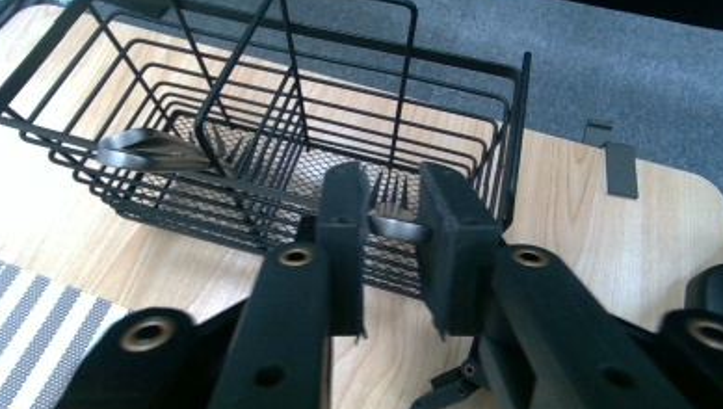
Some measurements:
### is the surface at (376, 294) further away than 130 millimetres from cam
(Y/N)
Y

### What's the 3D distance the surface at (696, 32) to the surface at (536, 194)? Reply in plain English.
Just about 1389 millimetres.

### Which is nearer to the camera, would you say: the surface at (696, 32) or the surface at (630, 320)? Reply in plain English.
The surface at (630, 320) is closer to the camera.

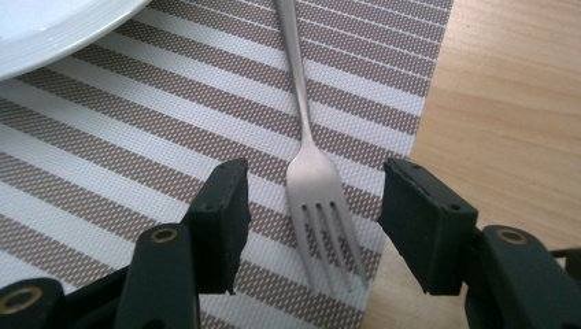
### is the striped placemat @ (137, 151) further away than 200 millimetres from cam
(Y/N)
N

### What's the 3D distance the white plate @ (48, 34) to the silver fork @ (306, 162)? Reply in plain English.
Just about 118 millimetres.

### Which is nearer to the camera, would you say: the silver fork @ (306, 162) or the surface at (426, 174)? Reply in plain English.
The surface at (426, 174) is closer to the camera.

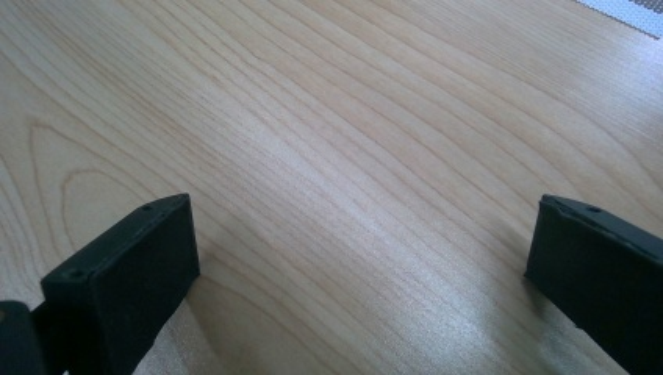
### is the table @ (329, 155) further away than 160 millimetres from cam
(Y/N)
N

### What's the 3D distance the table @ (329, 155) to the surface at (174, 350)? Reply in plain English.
Just about 72 millimetres.

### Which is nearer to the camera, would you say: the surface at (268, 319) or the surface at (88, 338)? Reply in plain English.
The surface at (88, 338) is closer to the camera.

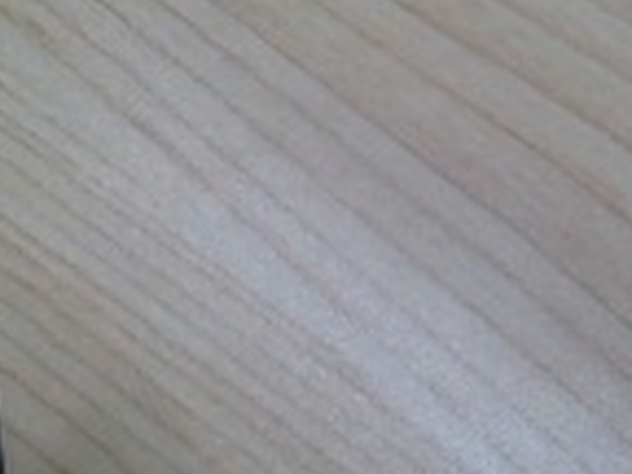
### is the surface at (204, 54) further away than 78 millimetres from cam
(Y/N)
Y

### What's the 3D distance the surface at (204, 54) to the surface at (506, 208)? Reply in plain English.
Just about 45 millimetres.

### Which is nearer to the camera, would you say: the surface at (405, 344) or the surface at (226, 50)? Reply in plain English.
The surface at (405, 344) is closer to the camera.

